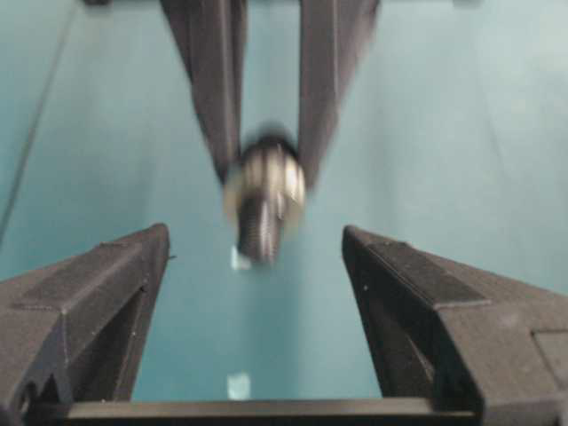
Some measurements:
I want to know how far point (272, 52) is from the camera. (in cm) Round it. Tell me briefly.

Point (272, 52) lies at roughly 38 centimetres from the camera.

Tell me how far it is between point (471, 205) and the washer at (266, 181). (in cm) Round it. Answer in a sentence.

The segment joining point (471, 205) and the washer at (266, 181) has a length of 20 centimetres.

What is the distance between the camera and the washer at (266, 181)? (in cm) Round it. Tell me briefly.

The camera depth at the washer at (266, 181) is 16 centimetres.

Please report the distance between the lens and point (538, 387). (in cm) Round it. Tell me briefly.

The camera is separated from point (538, 387) by 8 centimetres.

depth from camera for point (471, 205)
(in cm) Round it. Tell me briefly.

Along the camera's viewing axis, point (471, 205) is 33 centimetres out.

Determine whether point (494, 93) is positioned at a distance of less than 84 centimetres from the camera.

yes

